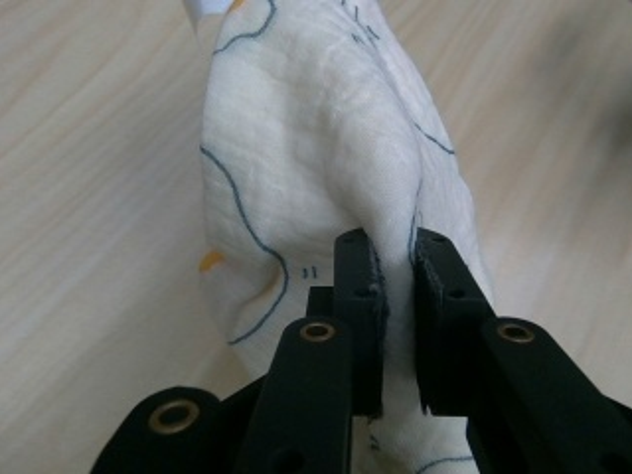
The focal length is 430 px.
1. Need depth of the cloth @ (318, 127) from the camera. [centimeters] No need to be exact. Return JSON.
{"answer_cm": 12}
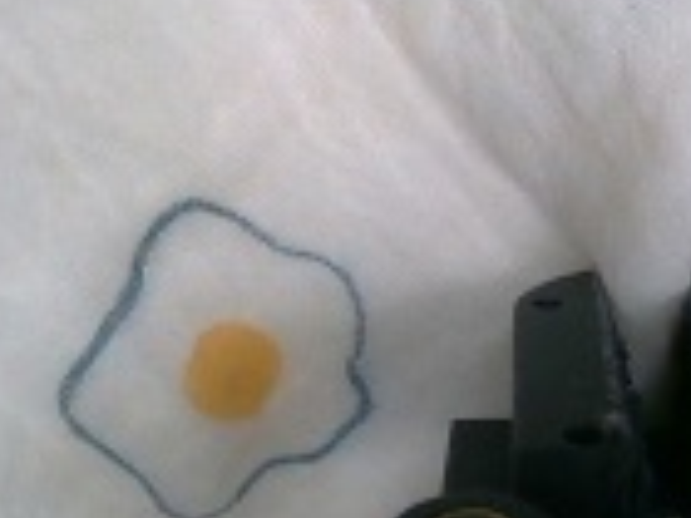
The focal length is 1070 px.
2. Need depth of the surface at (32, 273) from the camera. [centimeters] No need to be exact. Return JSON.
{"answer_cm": 10}
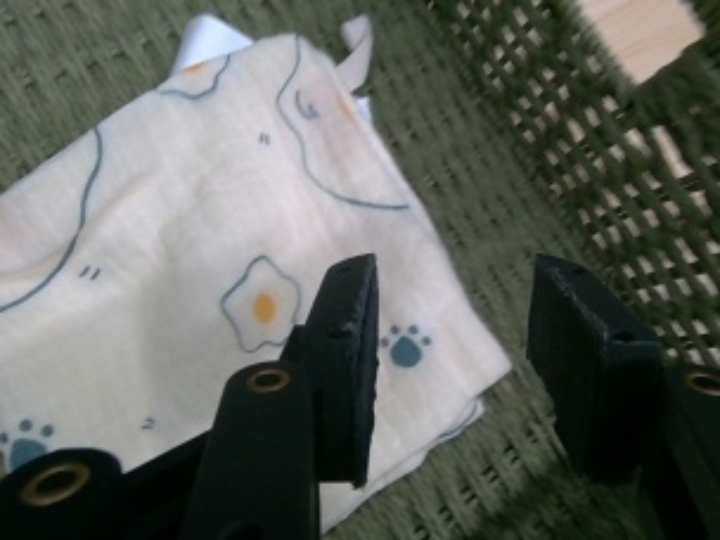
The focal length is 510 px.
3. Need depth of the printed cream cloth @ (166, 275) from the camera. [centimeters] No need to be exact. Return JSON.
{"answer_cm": 17}
